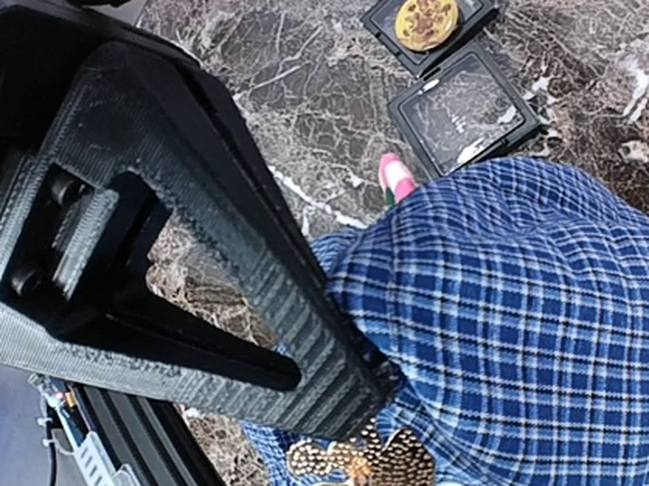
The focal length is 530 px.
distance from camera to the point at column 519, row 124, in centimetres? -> about 27.1 centimetres
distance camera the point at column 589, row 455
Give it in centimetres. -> about 10.1 centimetres
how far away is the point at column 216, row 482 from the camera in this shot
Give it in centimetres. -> about 35.9 centimetres
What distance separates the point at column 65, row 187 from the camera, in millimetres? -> about 84 millimetres
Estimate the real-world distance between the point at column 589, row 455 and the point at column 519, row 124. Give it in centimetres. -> about 20.9 centimetres
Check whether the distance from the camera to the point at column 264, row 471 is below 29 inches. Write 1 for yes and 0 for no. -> 1
